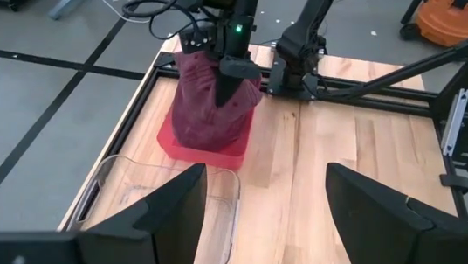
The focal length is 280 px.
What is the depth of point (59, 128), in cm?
171.4
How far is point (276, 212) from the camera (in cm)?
56.5
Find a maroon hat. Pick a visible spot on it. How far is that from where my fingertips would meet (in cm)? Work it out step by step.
Where the fingertips would meet: pixel (268, 178), depth ≈ 11.0 cm
Maroon hat: pixel (208, 125), depth ≈ 55.1 cm
Ahead = object depth − fingertip depth = 55.1 − 11.0 = 44.1 cm
Right of the fingertips ≈ -7.6 cm
Down from the fingertips ≈ -2.5 cm
Distance = √(ahead² + right² + down²) = √(44.1² + (-7.6)² + (-2.5)²) = 44.8 cm
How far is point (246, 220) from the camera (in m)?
0.555
